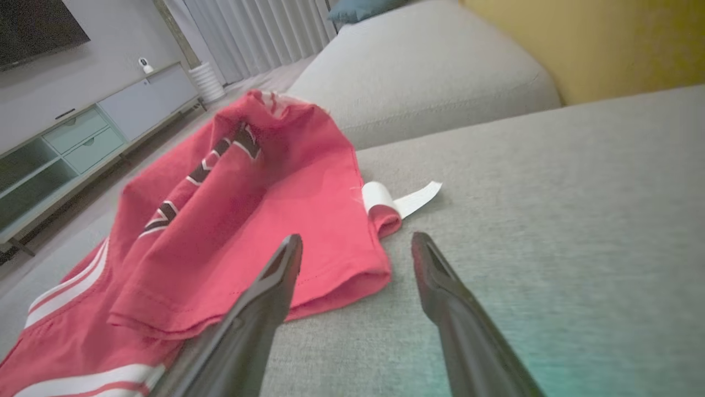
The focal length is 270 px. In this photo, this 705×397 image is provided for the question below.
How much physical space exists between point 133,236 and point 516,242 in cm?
27.1

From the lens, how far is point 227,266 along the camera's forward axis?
17.4cm

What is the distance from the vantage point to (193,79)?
8.980 ft

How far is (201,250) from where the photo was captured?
0.179 meters

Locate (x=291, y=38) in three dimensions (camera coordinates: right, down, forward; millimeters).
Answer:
(-739, -2171, 3187)

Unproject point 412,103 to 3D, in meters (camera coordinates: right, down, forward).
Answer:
(0.091, -0.181, 0.418)

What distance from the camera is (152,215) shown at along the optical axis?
22.3 centimetres

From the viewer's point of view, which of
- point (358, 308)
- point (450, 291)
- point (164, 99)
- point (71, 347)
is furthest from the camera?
point (164, 99)

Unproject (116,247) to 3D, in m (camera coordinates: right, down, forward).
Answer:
(-0.187, 0.021, 0.209)

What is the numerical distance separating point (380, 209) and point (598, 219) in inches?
4.39

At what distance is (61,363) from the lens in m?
0.154

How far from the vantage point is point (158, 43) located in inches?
105.59

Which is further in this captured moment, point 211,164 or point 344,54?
point 344,54

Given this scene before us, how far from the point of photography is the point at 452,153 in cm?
22.1

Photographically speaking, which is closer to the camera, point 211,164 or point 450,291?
point 450,291

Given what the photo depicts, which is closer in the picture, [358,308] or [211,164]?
[358,308]

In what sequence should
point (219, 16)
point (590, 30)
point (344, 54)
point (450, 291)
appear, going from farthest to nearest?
point (219, 16) → point (344, 54) → point (590, 30) → point (450, 291)

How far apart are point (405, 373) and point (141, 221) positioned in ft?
0.763

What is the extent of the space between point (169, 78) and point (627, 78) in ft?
10.114

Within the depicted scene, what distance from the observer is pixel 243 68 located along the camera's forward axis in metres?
3.502

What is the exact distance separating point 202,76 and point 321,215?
136.58 inches

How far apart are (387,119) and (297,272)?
0.380 metres

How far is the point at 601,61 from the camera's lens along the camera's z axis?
32.6 cm
